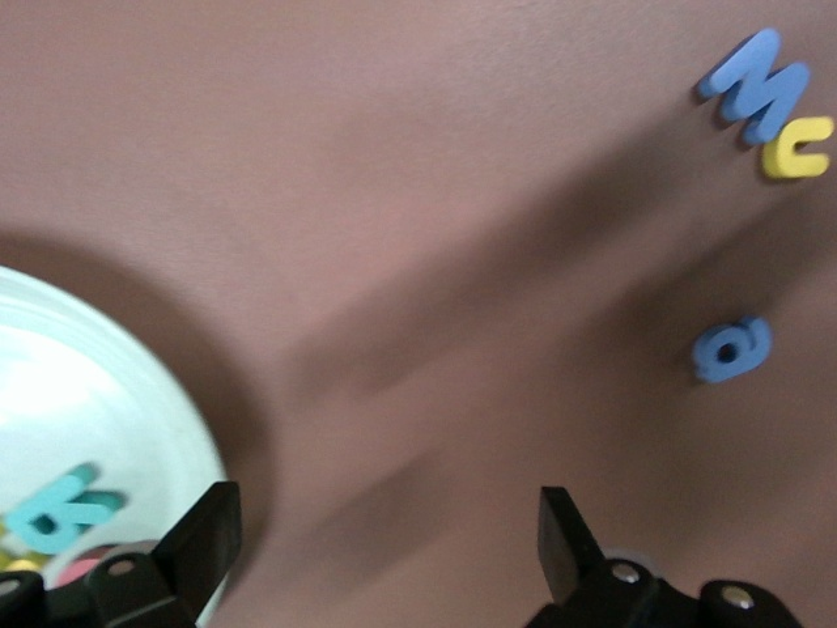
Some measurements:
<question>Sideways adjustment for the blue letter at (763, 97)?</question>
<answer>Right: 14.9 centimeters.</answer>
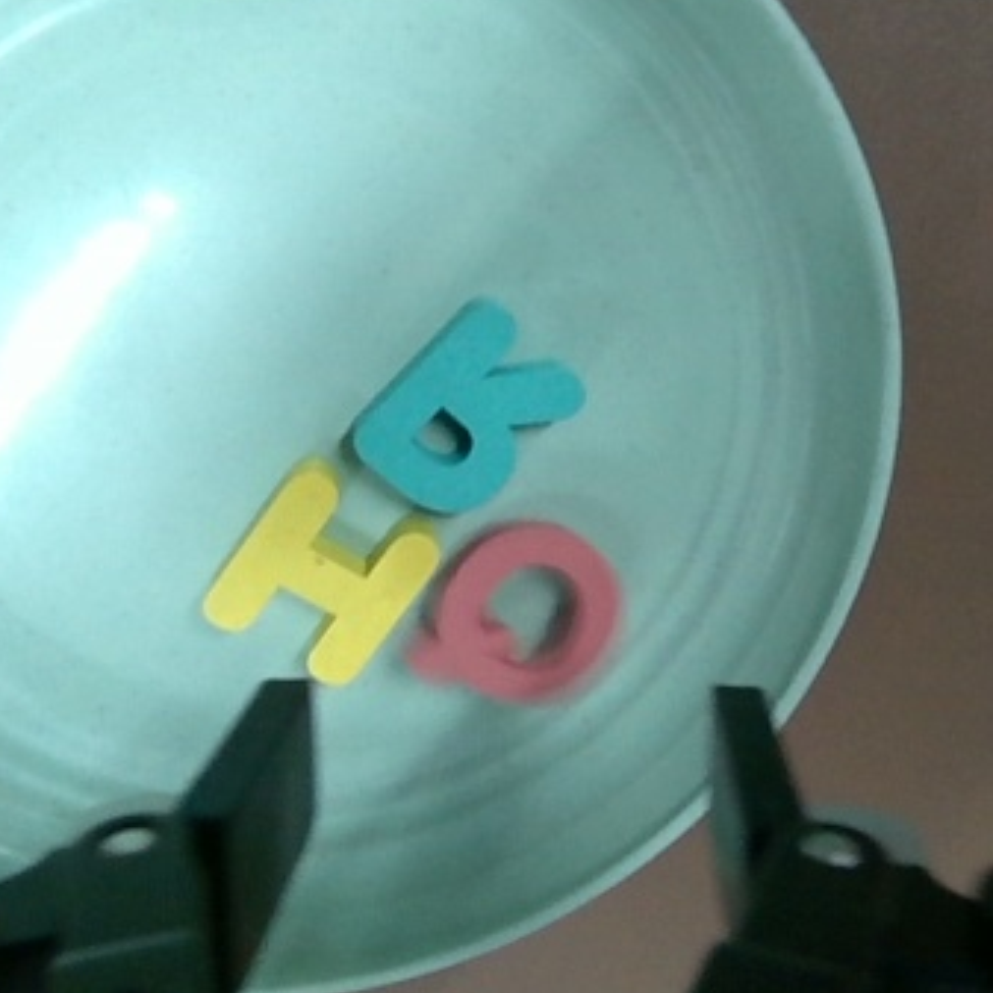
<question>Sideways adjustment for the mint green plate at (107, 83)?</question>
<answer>Left: 6.3 centimeters.</answer>
